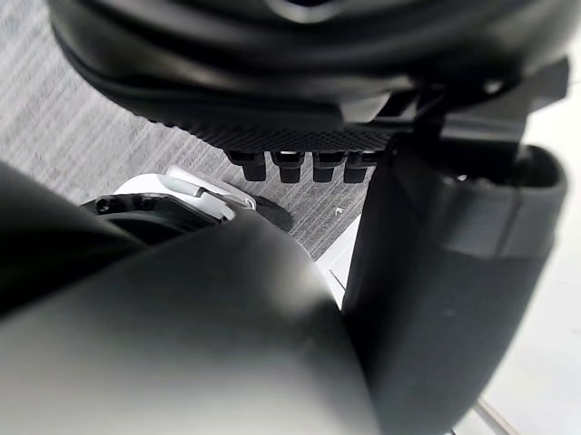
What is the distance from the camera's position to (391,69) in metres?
0.04

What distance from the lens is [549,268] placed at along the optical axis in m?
0.29

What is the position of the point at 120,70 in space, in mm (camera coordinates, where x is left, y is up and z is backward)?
(33, 29, -48)

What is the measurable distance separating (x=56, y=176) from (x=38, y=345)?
750 mm

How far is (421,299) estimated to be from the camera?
0.05 meters

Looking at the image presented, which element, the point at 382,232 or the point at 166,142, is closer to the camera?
the point at 382,232

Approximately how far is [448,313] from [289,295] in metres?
0.04

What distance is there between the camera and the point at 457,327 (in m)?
0.05

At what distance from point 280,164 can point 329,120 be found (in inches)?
2.49

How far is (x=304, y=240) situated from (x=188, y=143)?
0.34m

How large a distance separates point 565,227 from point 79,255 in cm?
41.7

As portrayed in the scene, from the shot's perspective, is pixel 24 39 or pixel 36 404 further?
pixel 24 39

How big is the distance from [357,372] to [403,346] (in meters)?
0.02

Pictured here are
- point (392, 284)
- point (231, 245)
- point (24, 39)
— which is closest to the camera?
point (392, 284)

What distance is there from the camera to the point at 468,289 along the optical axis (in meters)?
0.04

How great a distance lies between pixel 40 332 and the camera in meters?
0.04

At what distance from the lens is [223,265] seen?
66 mm

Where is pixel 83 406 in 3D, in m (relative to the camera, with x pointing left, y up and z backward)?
(0.029, -0.023, -0.035)

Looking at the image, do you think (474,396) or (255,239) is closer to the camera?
(474,396)

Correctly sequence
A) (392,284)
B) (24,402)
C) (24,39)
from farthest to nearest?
(24,39), (392,284), (24,402)

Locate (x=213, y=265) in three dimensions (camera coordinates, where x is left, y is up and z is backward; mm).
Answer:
(21, -8, -64)

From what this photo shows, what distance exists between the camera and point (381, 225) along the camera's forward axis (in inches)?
2.18

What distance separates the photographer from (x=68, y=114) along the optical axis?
1.852ft
